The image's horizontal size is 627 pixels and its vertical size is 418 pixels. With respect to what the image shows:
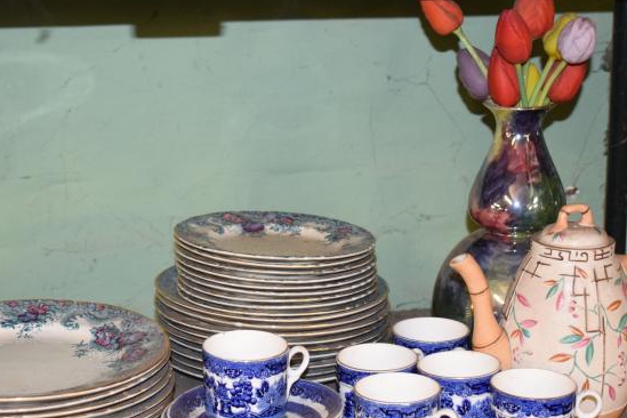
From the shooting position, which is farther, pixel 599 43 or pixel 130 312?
pixel 599 43

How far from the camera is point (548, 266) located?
123 centimetres

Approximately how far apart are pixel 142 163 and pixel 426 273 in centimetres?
46

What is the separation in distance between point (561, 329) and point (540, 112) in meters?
0.32

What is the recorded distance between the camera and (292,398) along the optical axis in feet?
4.12

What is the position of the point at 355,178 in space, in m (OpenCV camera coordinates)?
(0.06, -0.04, 1.63)

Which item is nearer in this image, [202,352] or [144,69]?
[202,352]

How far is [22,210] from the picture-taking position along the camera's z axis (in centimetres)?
155

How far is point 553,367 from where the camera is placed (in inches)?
48.3

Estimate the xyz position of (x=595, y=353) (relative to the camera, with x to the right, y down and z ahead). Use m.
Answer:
(0.30, 0.16, 1.22)

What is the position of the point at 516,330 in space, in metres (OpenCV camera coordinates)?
(0.22, 0.13, 1.25)

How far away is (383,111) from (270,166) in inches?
7.0

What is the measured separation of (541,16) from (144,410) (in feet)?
2.28

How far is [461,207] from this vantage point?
169cm

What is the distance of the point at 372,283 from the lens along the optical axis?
139cm

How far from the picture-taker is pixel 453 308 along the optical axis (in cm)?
147

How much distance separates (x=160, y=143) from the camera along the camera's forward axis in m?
1.56

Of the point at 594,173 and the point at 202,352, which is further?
the point at 594,173

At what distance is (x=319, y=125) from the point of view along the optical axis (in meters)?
1.60

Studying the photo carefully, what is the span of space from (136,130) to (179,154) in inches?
2.7

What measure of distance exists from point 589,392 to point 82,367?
0.56 metres
